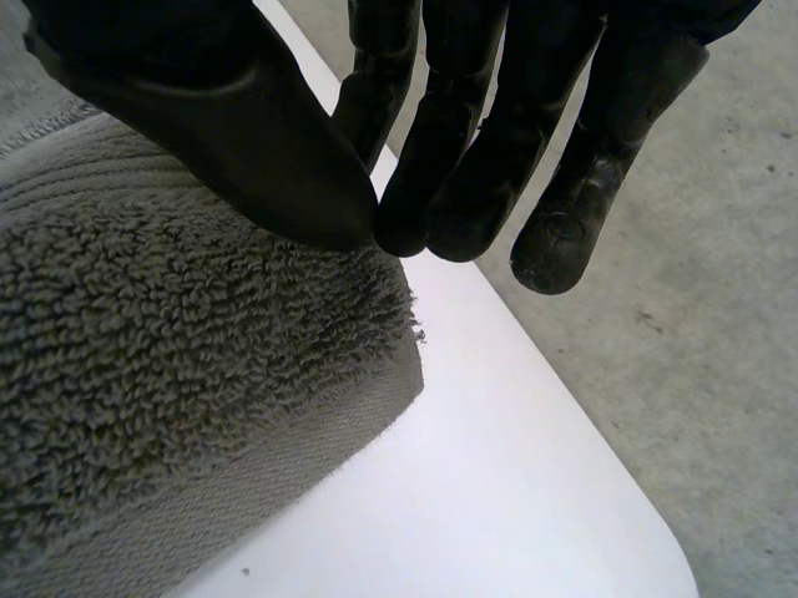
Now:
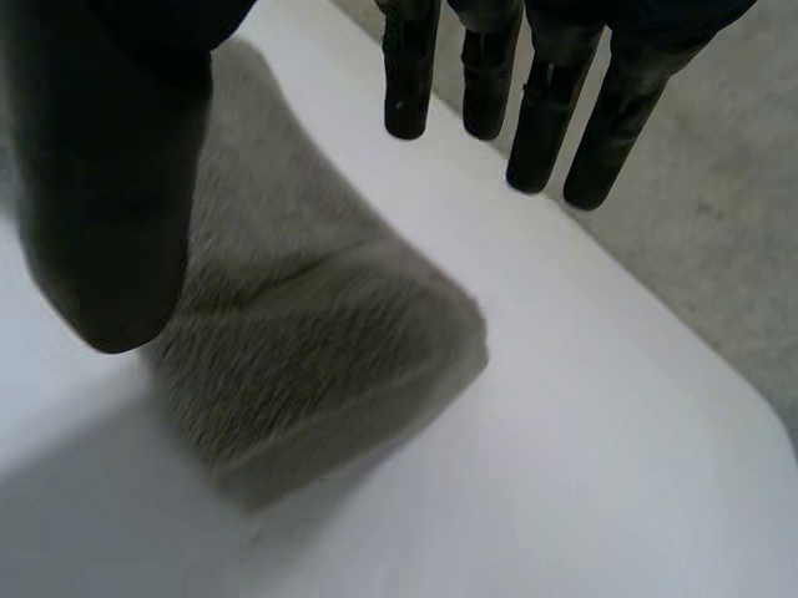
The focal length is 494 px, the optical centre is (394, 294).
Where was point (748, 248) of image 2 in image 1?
[685, 370]
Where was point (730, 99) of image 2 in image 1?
[687, 202]
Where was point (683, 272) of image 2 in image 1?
[612, 382]
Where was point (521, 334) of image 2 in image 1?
[379, 453]
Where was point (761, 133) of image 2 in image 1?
[715, 247]
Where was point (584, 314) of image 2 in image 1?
[481, 425]
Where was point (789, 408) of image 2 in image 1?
[703, 557]
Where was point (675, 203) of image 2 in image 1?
[614, 304]
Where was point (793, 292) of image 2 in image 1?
[725, 428]
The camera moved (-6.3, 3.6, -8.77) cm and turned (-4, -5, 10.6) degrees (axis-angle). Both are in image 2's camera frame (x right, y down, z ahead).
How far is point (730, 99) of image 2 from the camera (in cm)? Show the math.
Match in image 1: (687, 202)
Lens distortion: small
Corrected for the turn = (687, 202) rotated by (4, 5, -10.6) degrees = (728, 98)
Disparity in x = 728 − 730 = -2 px, too small to triangulate
Estimated depth ≈ 50.0 cm
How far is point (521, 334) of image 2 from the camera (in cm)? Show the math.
Match in image 1: (379, 453)
Lens distortion: small
Corrected for the turn = (379, 453) rotated by (4, 5, -10.6) degrees = (448, 412)
Disparity in y = 412 − 334 = 78 px
Pixels from centre = 412 − 294 = 118 px
Depth = (focal length × move down − pixels from centre × move ahead) ÷ disparity = (494 × 3.6 − 118 × (-8.77)) ÷ 78 = (1778.4 − (-1034.86)) ÷ 78 = 2813.26 ÷ 78 = 36.1 cm
